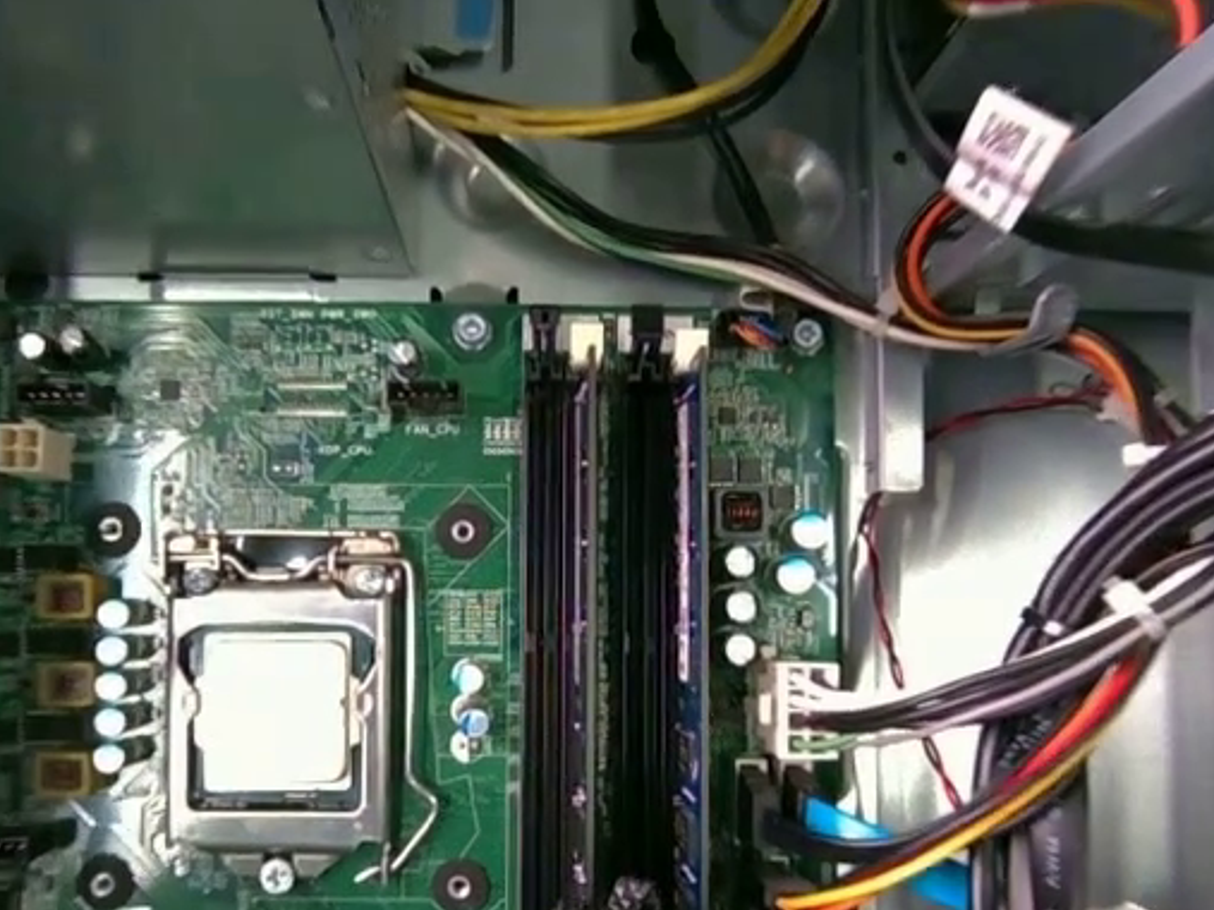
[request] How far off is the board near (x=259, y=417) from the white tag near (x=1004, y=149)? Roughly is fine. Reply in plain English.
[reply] The actual distance between the white tag and the board is close to 15 cm.
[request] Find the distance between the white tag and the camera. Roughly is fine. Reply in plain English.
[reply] The image puts the white tag at a depth of 14 cm.
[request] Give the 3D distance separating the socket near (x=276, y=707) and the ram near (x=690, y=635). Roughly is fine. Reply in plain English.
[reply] The socket and the ram are 9 cm apart.
